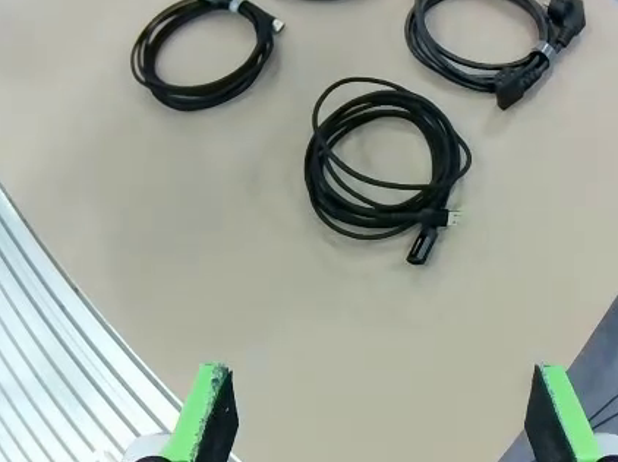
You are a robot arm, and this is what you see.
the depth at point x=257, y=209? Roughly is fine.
Somewhere near 464 millimetres.
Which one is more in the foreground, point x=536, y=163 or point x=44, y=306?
Point x=536, y=163 sits closer.
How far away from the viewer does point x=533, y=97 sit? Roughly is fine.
About 458 millimetres.
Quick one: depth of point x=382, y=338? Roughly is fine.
Point x=382, y=338 sits about 408 millimetres away.
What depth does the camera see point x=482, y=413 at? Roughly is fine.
Around 374 millimetres.
